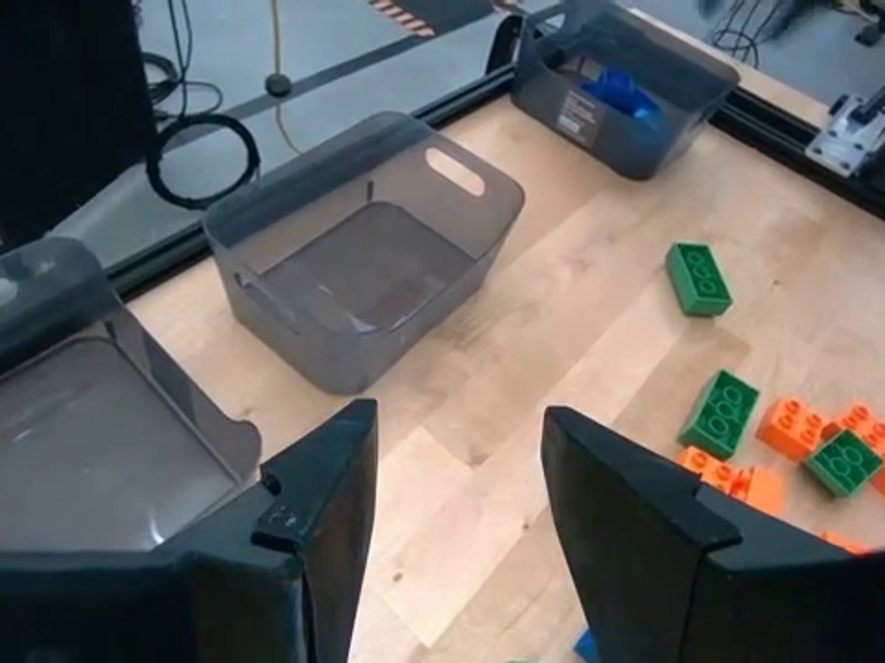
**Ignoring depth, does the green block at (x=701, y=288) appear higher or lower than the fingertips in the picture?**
higher

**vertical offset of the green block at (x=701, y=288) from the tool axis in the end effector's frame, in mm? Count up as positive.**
-71

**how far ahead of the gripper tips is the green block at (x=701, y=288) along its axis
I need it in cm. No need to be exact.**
37

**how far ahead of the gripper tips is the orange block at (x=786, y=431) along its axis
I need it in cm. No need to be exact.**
27

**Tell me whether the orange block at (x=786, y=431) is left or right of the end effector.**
right

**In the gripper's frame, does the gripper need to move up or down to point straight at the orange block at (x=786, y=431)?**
down

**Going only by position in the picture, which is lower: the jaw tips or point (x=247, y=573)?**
point (x=247, y=573)

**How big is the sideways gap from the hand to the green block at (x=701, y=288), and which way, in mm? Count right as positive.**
226

